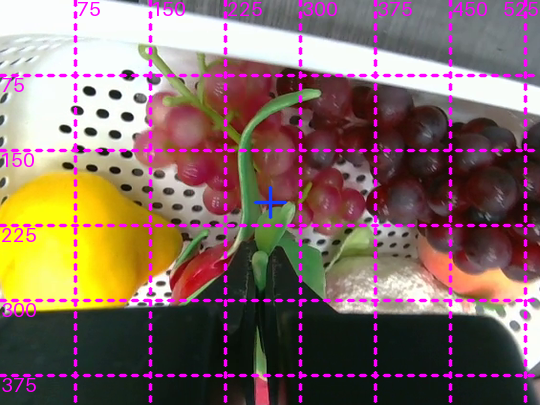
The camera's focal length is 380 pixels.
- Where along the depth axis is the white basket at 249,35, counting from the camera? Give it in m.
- 0.109 m
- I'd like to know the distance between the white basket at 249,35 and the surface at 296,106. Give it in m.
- 0.076 m
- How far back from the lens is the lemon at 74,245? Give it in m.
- 0.159 m
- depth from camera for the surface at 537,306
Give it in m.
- 0.251 m
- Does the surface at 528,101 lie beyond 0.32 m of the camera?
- No
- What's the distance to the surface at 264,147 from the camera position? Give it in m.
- 0.160 m
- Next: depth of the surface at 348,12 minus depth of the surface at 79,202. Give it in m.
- 0.025 m
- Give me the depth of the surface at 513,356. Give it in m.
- 0.033 m
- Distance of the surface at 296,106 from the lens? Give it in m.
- 0.182 m
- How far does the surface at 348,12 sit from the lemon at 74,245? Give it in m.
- 0.173 m
